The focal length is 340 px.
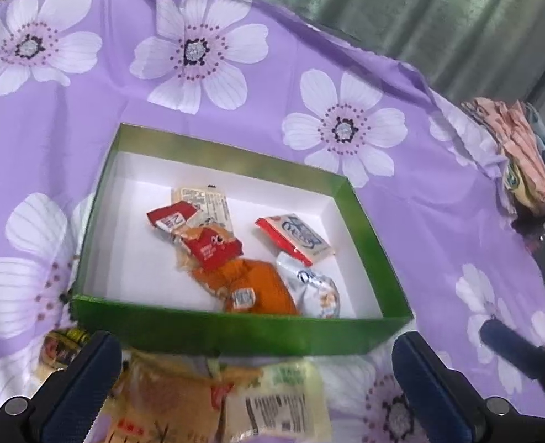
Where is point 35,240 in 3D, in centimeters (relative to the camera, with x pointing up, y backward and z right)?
(-1.4, -23.6, -19.9)

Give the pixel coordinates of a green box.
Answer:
(372, 241)

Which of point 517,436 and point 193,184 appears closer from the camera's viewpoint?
point 517,436

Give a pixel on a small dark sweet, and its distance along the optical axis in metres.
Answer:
[63, 346], 0.157 metres

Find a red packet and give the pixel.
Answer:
(215,246)

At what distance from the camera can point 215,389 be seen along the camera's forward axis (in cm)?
19.1

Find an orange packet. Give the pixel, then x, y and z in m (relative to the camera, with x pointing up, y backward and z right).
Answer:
[256, 288], at (-0.048, -0.244, -0.012)

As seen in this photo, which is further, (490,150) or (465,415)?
(490,150)

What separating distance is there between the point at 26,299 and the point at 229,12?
503mm

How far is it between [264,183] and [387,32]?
33.67 inches

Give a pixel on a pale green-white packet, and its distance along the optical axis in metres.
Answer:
(278,406), 0.217 metres

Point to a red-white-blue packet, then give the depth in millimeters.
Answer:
[297, 238], 345 millimeters

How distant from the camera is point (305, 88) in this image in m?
0.56

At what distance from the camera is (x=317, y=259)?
0.34 meters

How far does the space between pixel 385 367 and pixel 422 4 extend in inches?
42.65

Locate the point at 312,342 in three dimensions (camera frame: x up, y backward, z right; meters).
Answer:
(-0.096, -0.259, 0.032)

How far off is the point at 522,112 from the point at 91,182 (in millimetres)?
1051

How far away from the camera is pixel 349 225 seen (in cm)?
38.4

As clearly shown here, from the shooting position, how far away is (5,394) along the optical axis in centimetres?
14.7

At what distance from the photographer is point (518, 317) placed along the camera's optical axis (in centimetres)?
53.5

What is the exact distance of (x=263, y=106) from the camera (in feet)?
1.82

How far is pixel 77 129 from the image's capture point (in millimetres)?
358

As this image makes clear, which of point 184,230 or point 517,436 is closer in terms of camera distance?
point 517,436
